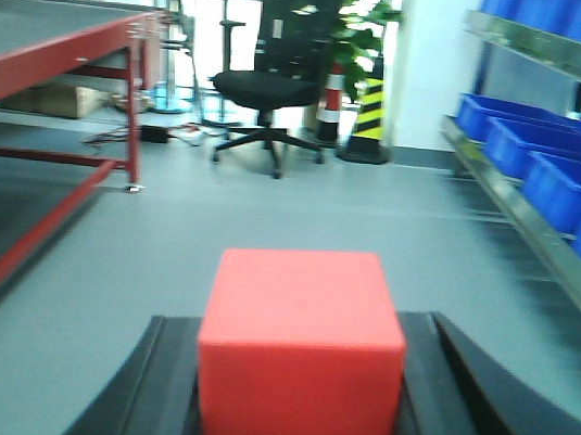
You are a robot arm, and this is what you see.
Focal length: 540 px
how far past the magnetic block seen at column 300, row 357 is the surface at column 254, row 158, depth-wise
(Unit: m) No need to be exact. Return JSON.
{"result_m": 3.0}

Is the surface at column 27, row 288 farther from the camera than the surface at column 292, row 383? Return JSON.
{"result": true}

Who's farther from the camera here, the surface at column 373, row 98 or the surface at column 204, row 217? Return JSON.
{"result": "surface at column 373, row 98"}

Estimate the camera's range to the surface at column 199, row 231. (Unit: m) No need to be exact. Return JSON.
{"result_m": 2.3}

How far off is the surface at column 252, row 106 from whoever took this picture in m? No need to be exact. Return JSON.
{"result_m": 2.7}

